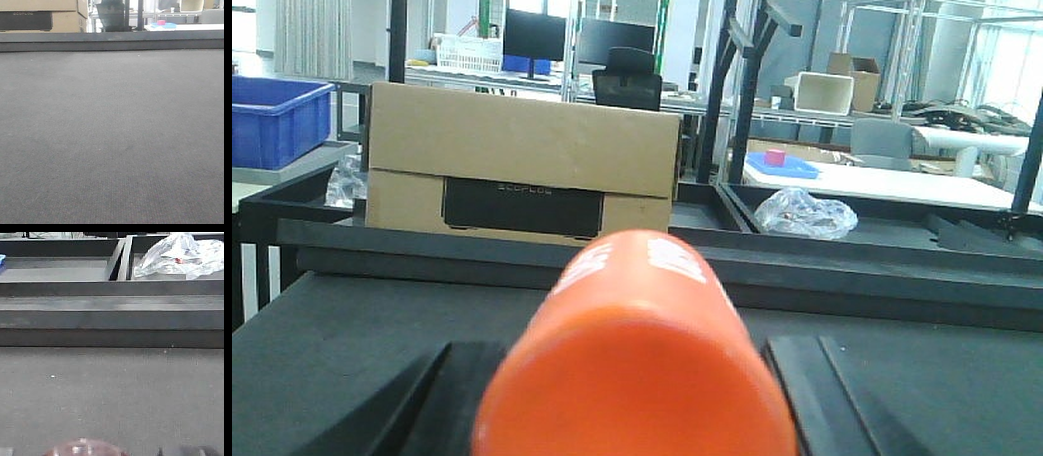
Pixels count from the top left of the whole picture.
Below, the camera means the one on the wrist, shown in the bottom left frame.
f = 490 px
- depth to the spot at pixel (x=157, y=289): 109.6 cm
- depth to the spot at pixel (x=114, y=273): 140.5 cm
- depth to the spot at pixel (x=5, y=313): 89.7 cm
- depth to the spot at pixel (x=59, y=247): 167.3 cm
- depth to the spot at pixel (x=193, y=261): 143.7 cm
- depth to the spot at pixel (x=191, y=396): 75.4 cm
